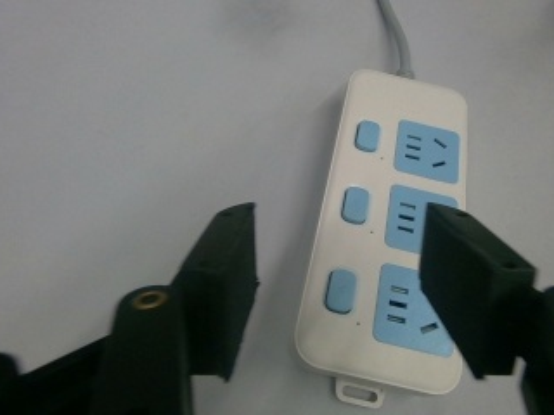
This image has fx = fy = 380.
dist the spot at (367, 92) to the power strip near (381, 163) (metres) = 0.048
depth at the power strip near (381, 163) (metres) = 0.187
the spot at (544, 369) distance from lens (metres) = 0.060
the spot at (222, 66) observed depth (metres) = 0.251
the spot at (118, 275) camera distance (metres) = 0.188
